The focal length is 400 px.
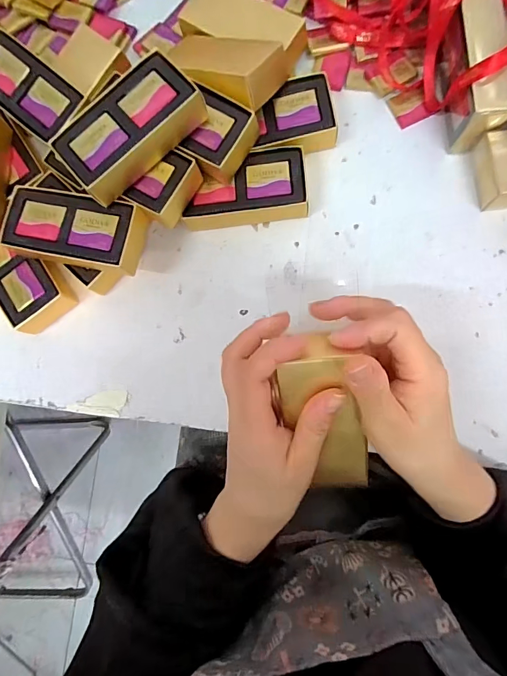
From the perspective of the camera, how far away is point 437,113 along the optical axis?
367mm

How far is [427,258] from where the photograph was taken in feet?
1.164

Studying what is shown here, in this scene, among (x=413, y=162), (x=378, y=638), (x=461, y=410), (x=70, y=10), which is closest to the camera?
(x=378, y=638)

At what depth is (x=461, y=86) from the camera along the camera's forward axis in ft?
1.060

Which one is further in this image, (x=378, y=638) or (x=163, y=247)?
(x=163, y=247)

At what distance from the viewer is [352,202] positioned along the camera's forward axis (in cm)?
37.1

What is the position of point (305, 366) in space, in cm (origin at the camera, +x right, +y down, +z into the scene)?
(3.1, 1.7, 23.7)

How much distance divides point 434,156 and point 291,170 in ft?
0.440

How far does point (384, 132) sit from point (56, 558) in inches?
51.79

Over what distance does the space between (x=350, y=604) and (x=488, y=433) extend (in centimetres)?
17.2

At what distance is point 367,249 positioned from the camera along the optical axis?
0.364 meters

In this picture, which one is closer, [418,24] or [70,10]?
[418,24]

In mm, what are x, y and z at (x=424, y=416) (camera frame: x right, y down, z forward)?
(97, 44, 225)

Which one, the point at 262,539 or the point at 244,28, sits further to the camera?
the point at 244,28

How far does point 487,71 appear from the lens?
306mm

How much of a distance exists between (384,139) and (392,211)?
0.072 metres

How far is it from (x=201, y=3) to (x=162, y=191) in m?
0.210

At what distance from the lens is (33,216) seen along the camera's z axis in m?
0.342

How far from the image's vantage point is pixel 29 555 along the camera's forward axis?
3.662 ft

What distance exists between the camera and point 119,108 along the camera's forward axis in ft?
1.003

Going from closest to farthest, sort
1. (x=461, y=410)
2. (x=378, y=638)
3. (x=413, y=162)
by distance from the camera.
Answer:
1. (x=378, y=638)
2. (x=461, y=410)
3. (x=413, y=162)

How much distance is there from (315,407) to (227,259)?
194mm

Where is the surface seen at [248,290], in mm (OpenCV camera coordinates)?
(-5, -44, 371)
